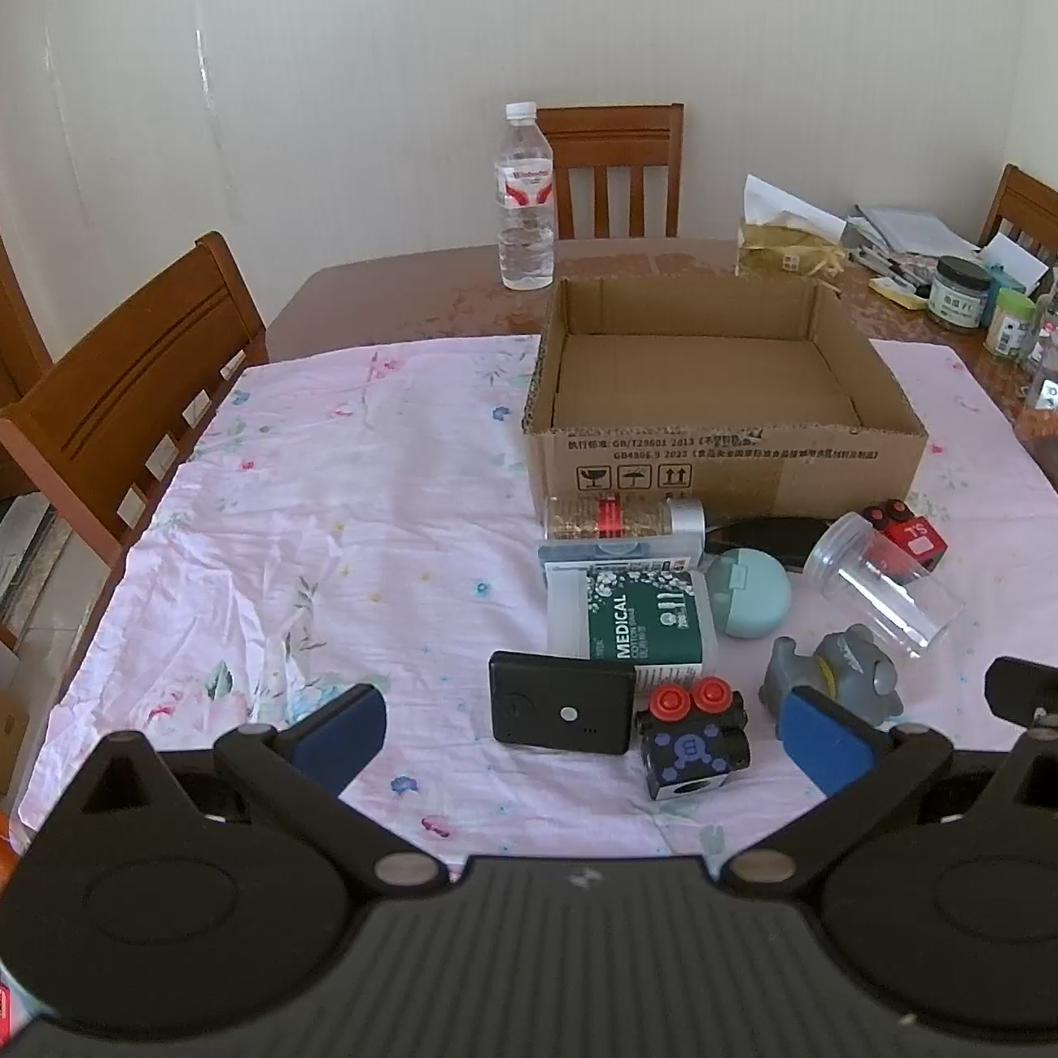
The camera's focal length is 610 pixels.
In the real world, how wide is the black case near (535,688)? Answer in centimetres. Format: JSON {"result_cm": 6.6}
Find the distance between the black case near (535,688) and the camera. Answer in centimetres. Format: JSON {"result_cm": 27.2}
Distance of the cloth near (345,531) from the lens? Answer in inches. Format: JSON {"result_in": 15.3}
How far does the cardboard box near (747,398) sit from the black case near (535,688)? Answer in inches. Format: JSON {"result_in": 12.1}
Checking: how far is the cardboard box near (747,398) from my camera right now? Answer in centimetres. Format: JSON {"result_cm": 46.6}
